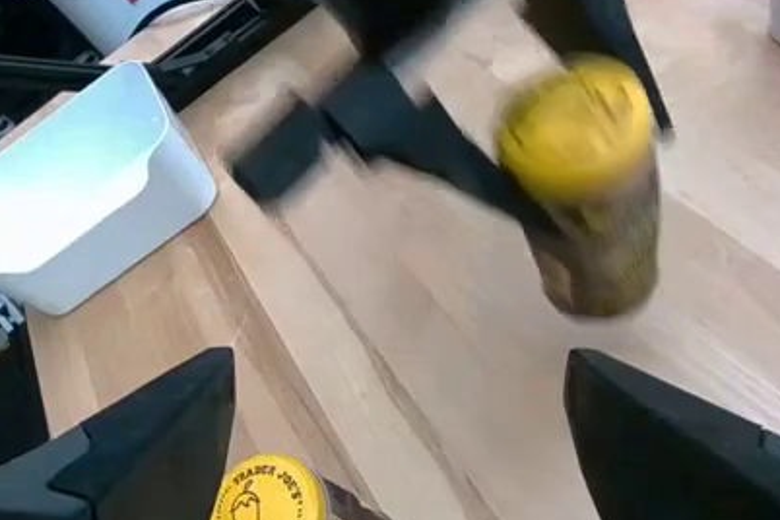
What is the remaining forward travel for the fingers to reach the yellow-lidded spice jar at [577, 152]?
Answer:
9.7 cm
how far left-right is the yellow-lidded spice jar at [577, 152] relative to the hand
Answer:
Right by 6.2 cm
